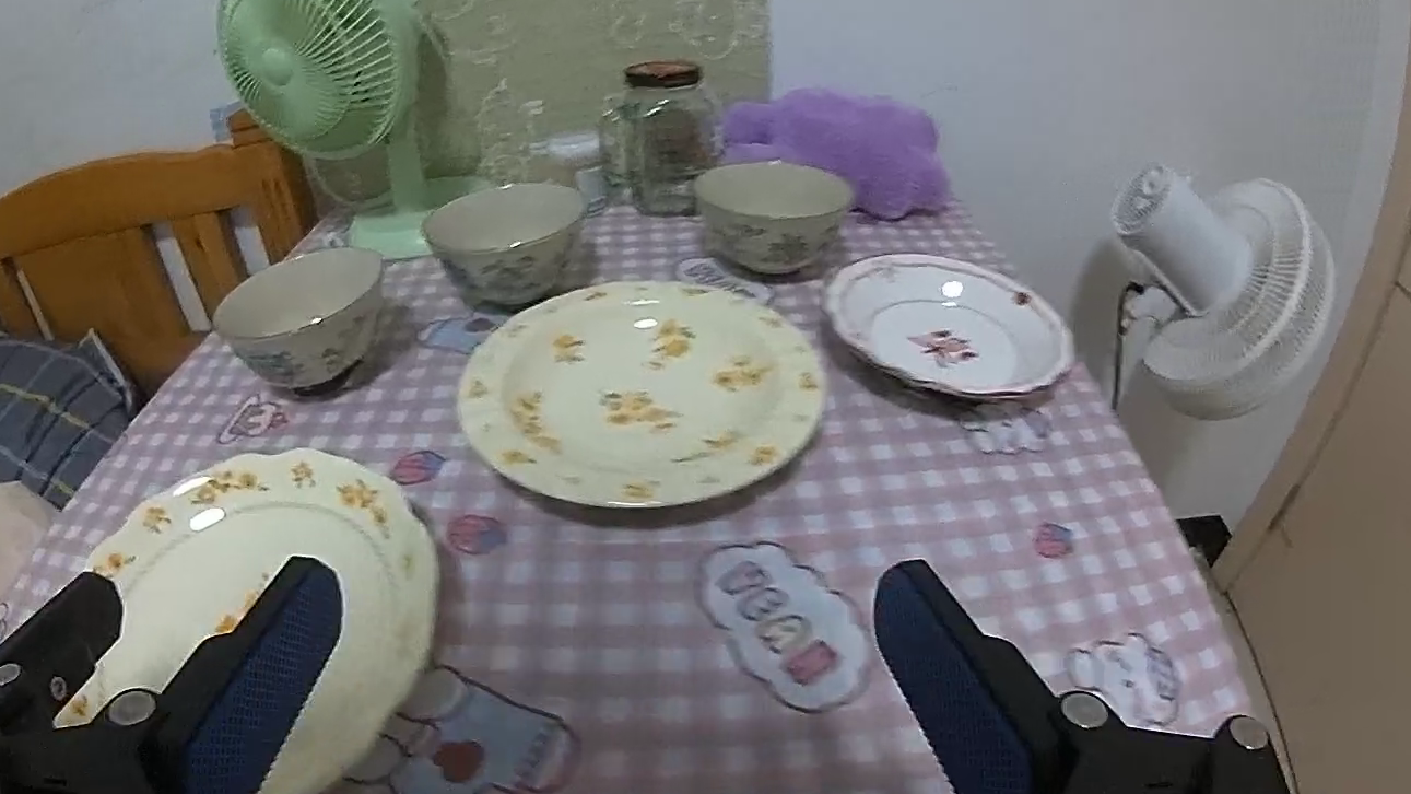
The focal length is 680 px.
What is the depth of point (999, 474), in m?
0.329
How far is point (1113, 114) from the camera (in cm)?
58.3
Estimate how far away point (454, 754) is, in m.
0.237
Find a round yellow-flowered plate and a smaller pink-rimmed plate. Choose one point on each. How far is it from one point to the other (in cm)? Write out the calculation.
Round yellow-flowered plate: pixel (641, 394), depth ≈ 40.9 cm
Smaller pink-rimmed plate: pixel (949, 328), depth ≈ 43.6 cm
Difference in the image plane ≈ 22.7 cm
Depth difference = 43.6 - 40.9 = 2.7 cm
Total distance = sqrt(difference in the image plane^2 + depth difference^2) = sqrt(22.7^2 + 2.7^2) = 22.9 cm
